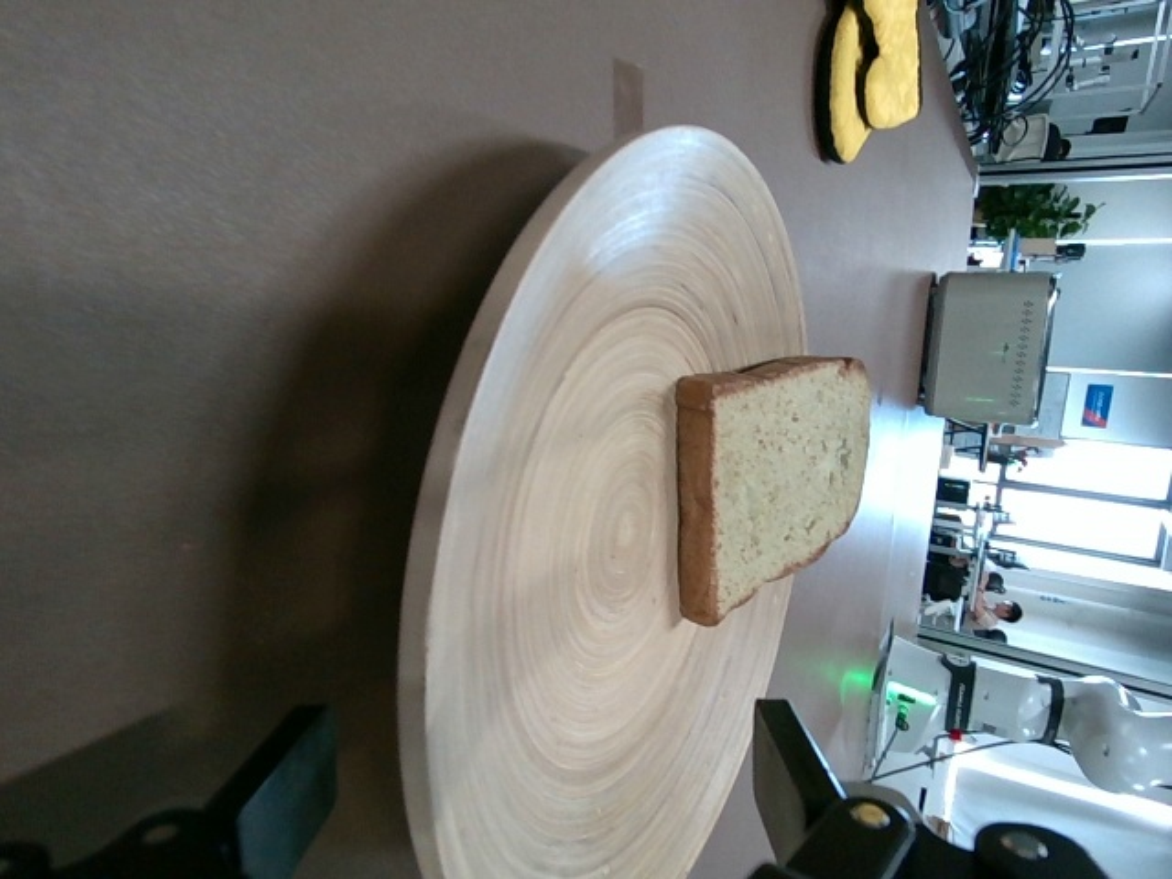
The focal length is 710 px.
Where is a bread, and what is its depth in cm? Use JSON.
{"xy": [771, 438], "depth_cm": 33.8}
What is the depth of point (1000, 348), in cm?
113.8
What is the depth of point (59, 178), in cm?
11.7
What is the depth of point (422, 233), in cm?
18.9
